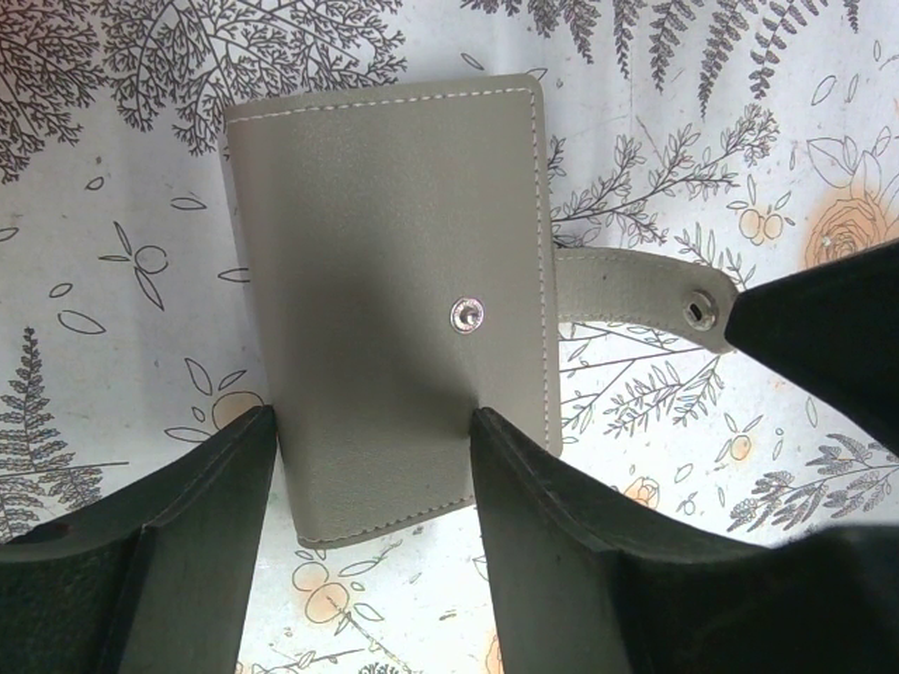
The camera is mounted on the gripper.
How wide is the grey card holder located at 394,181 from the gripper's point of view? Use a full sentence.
The real width of the grey card holder located at 394,181 is roughly 7.2 cm.

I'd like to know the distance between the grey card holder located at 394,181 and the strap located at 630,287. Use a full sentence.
The vector from the grey card holder located at 394,181 to the strap located at 630,287 has a length of 7.1 cm.

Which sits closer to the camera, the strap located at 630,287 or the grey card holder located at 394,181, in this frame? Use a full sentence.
Looking at the strap located at 630,287 and the grey card holder located at 394,181, the camera sits closer to the grey card holder.

